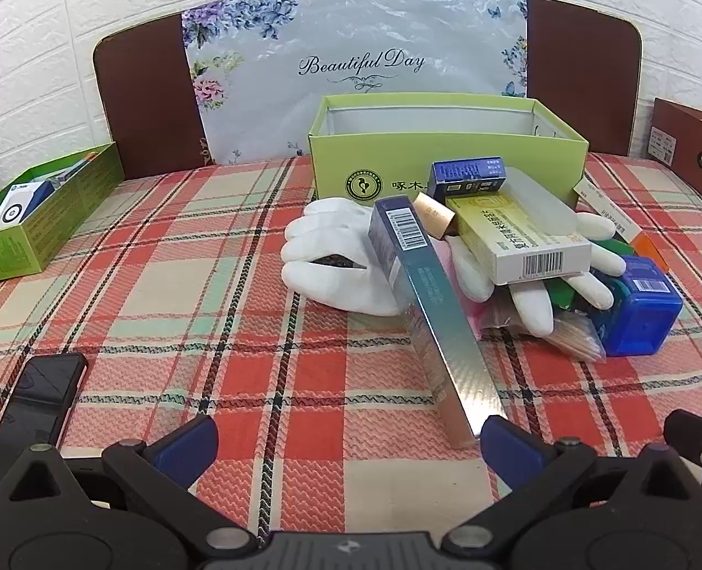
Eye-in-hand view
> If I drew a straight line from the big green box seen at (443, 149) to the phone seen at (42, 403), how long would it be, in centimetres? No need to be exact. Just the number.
41
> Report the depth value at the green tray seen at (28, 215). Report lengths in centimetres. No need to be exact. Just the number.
37
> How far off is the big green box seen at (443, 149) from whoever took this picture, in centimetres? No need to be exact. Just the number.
37
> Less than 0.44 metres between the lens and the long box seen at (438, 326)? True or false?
True
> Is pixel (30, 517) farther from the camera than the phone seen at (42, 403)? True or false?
False
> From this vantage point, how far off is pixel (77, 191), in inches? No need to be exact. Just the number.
18
